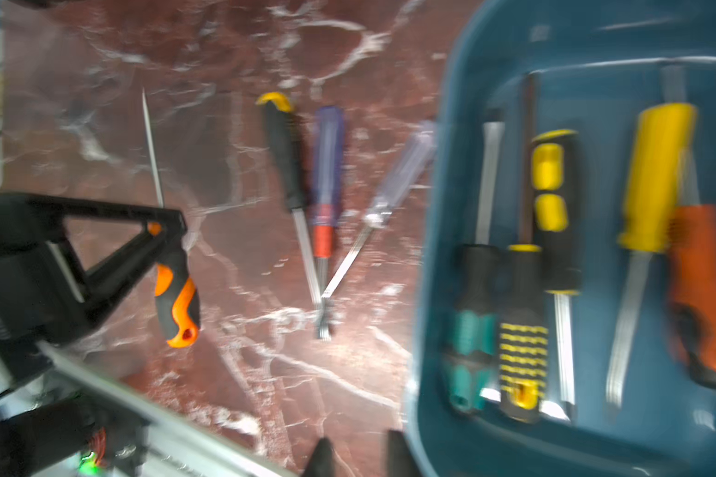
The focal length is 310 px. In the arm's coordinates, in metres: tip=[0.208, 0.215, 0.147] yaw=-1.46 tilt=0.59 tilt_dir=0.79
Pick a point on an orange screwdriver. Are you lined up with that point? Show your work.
Orange screwdriver: pixel (707, 303)
Spot straight below the gripper: (358, 447)
Gap right in the image ≈ 0.133 m
Gap up in the image ≈ 0.036 m
Image right, in the arm's axes = (cos(yaw), sin(yaw)) = (cos(-1.46), sin(-1.46)) = (0.111, -0.994)
Image up, in the arm's axes = (-sin(yaw), cos(yaw)) = (0.994, 0.111)
Move = gap right * image right + gap up * image up = 0.133 * (0.111, -0.994) + 0.036 * (0.994, 0.111) = (0.051, -0.128) m
New position = tip + move = (0.208, 0.215) + (0.051, -0.128) = (0.259, 0.087) m
Length of the move = sqrt(0.051^2 + (-0.128)^2) = 0.138 m
Lined up (within 0.02 m)? 0.138 >= 0.02, so no
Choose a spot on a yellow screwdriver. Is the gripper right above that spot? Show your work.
Yellow screwdriver: pixel (664, 134)
Spot straight below the gripper: (358, 447)
Gap right in the image ≈ 0.116 m
Gap up in the image ≈ 0.113 m
Image right, in the arm's axes = (cos(yaw), sin(yaw)) = (cos(-1.46), sin(-1.46)) = (0.111, -0.994)
Image up, in the arm's axes = (-sin(yaw), cos(yaw)) = (0.994, 0.111)
Move = gap right * image right + gap up * image up = 0.116 * (0.111, -0.994) + 0.113 * (0.994, 0.111) = (0.125, -0.103) m
New position = tip + move = (0.208, 0.215) + (0.125, -0.103) = (0.333, 0.112) m
Length of the move = sqrt(0.125^2 + (-0.103)^2) = 0.162 m
Lined up (within 0.02 m)? 0.162 >= 0.02, so no
